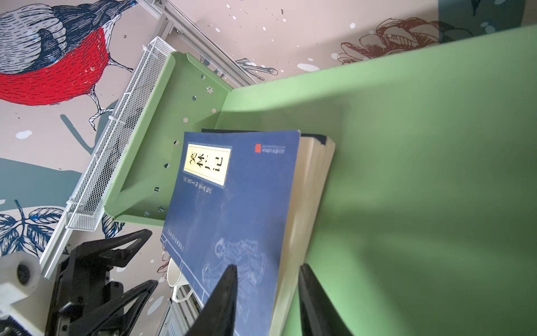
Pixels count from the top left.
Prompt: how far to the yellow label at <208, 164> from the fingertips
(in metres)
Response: 0.12

